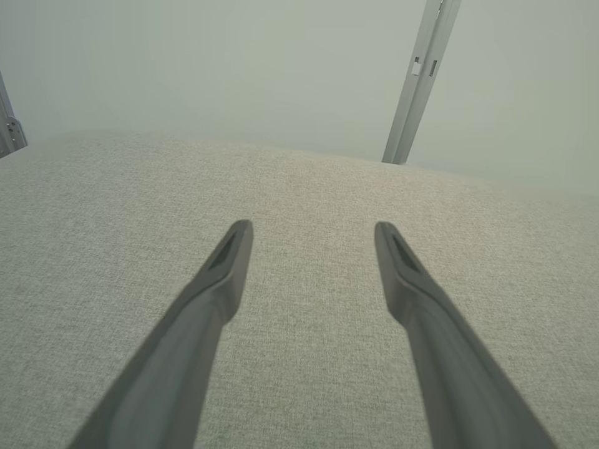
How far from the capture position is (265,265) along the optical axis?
0.826 ft

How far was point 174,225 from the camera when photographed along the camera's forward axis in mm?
278

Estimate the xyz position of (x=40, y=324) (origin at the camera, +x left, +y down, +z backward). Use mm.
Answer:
(167, 65, -193)

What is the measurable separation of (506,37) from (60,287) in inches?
34.77

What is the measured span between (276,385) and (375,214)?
0.20 meters

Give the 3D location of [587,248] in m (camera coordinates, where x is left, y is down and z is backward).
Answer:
(-0.331, 0.028, -0.334)

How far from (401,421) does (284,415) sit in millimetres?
69

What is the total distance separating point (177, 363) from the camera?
0.06 meters

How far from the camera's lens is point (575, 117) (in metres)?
0.72

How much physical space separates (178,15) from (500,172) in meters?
0.89

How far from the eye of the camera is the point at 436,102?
28.45 inches

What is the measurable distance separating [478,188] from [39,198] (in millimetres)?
539

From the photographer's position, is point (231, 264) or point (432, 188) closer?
point (231, 264)

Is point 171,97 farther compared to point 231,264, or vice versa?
point 171,97

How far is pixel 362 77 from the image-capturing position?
688mm

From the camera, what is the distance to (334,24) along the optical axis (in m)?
0.63

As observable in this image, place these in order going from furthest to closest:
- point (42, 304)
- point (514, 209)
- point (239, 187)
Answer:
point (514, 209), point (239, 187), point (42, 304)

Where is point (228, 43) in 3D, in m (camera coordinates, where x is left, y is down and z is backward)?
(0.156, -0.400, -0.654)

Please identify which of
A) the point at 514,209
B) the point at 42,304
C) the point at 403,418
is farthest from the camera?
the point at 514,209

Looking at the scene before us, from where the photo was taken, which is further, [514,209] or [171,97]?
[171,97]

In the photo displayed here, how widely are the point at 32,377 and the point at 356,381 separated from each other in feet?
0.62

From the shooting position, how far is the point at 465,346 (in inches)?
2.49

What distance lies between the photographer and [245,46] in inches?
25.87
